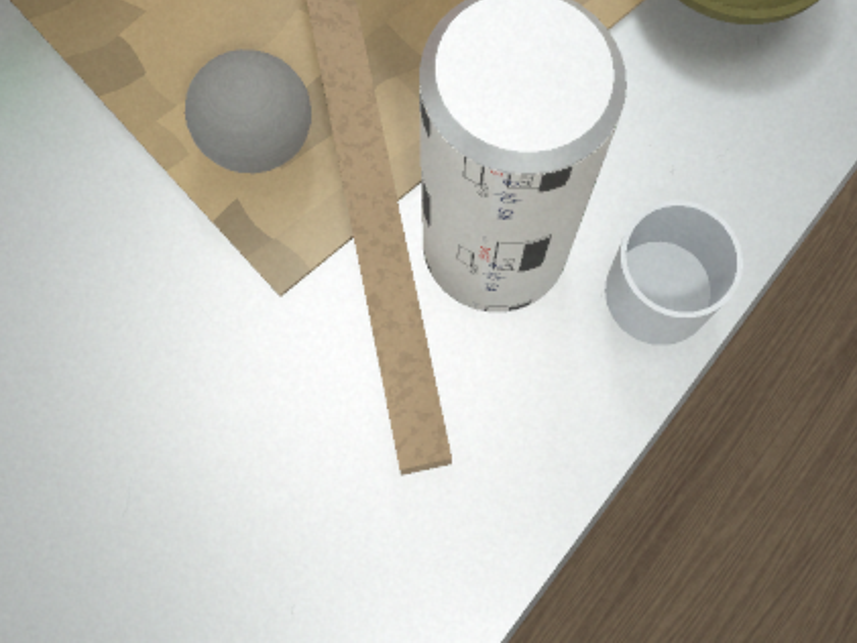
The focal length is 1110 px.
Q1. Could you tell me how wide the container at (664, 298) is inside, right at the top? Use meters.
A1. 0.038 meters

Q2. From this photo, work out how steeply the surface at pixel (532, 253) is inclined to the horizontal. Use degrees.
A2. 90 deg

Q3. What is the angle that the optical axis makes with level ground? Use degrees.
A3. 75 deg

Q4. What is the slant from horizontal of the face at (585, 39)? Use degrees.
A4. 0 deg

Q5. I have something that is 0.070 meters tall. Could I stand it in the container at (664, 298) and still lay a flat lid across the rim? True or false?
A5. false

